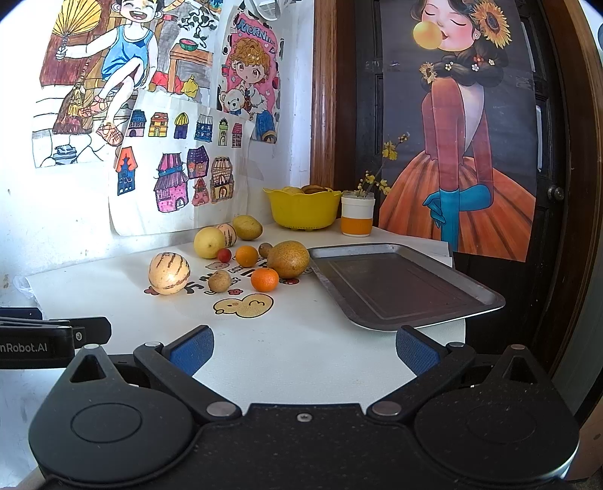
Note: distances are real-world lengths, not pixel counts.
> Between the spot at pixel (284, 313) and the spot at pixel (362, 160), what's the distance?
about 83.9cm
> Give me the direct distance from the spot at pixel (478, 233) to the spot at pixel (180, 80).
about 101.6cm
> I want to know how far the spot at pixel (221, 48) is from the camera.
about 49.3cm
